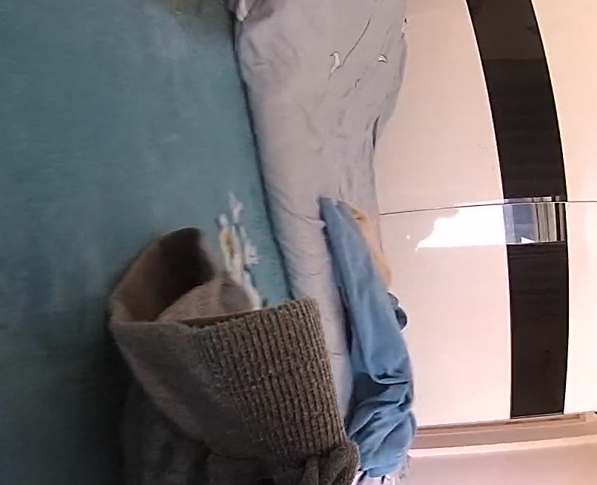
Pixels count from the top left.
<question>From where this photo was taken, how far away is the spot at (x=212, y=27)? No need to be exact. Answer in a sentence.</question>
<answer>The distance between the lens and the spot at (x=212, y=27) is 48 cm.</answer>
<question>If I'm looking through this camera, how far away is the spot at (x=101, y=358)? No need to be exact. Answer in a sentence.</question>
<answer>The spot at (x=101, y=358) appears at a camera distance of 23 cm.</answer>
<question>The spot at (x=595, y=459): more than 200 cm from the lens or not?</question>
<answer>yes</answer>
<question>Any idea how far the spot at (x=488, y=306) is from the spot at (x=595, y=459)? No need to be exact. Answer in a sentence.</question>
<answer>The direct distance between the spot at (x=488, y=306) and the spot at (x=595, y=459) works out to 222 cm.</answer>
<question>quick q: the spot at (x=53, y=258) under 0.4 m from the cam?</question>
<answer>yes</answer>
